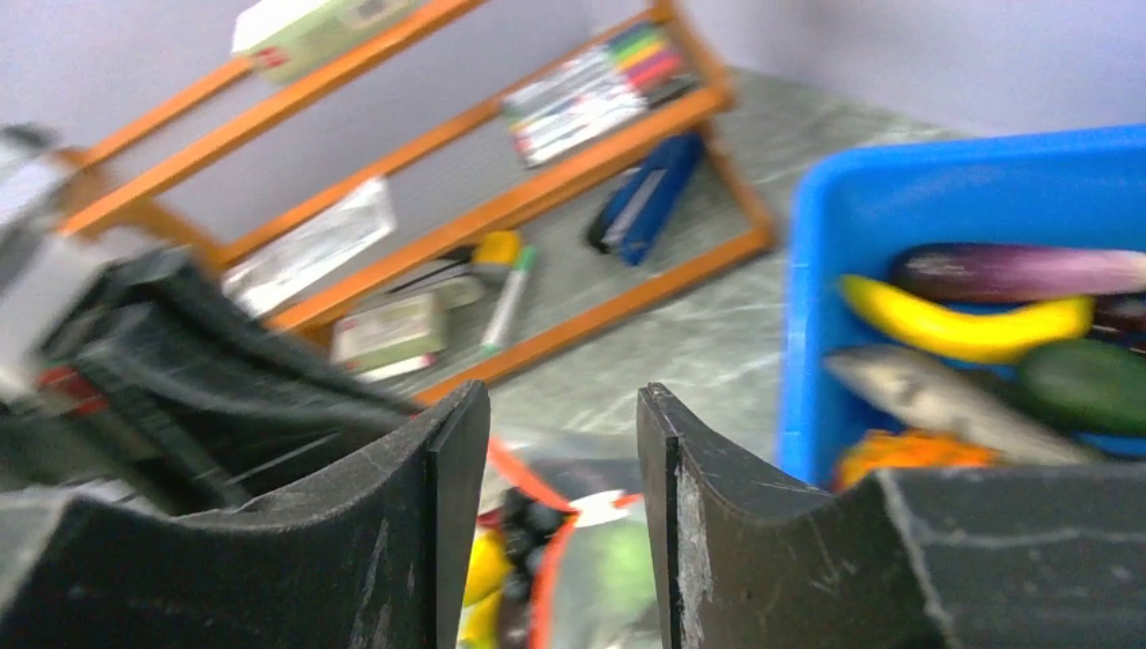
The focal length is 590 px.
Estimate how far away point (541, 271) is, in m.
0.619
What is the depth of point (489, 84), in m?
0.757
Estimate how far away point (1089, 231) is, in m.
0.396
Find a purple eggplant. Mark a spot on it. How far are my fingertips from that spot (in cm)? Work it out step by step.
Where the fingertips would meet: pixel (560, 395), depth ≈ 14.9 cm
Purple eggplant: pixel (980, 273), depth ≈ 40.6 cm
Ahead = object depth - fingertip depth = 40.6 - 14.9 = 25.7 cm
Right of the fingertips ≈ 28.3 cm
Down from the fingertips ≈ -5.2 cm
Straight-line distance = sqrt(ahead^2 + right^2 + down^2) = sqrt(25.7^2 + 28.3^2 + (-5.2)^2) = 38.6 cm
